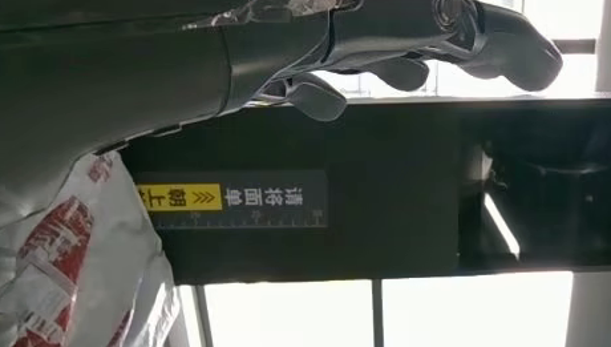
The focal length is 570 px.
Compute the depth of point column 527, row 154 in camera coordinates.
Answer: Around 416 millimetres.
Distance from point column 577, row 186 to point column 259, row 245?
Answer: Around 253 millimetres.
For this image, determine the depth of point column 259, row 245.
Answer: Around 463 millimetres.
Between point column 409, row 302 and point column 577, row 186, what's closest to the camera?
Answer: Point column 577, row 186.
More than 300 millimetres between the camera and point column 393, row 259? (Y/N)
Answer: Y.
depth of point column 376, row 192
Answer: Around 438 millimetres.
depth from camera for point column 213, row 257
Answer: Around 473 millimetres.
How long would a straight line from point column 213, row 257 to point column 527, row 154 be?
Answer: Around 260 millimetres.
